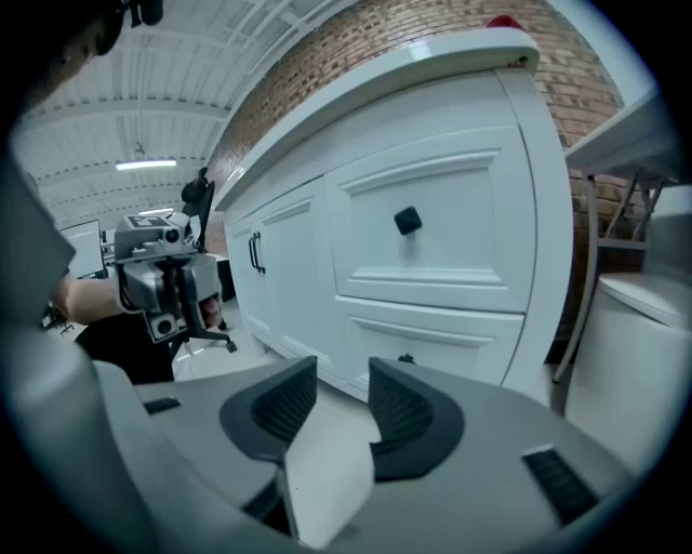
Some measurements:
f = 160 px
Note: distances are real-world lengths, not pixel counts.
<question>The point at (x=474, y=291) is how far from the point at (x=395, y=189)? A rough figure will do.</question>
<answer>Roughly 165 millimeters.</answer>
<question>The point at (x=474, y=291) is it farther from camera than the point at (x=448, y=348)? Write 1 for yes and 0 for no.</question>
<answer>0</answer>
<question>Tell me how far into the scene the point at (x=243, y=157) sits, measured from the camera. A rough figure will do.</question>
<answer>Roughly 1277 millimeters.</answer>
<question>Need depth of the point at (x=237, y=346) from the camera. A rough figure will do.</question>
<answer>Roughly 840 millimeters.</answer>
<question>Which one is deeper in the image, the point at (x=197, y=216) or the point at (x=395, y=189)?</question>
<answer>The point at (x=197, y=216).</answer>
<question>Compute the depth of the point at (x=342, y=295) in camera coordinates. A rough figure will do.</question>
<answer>Roughly 301 millimeters.</answer>
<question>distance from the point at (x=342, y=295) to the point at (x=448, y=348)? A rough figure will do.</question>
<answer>Roughly 197 millimeters.</answer>
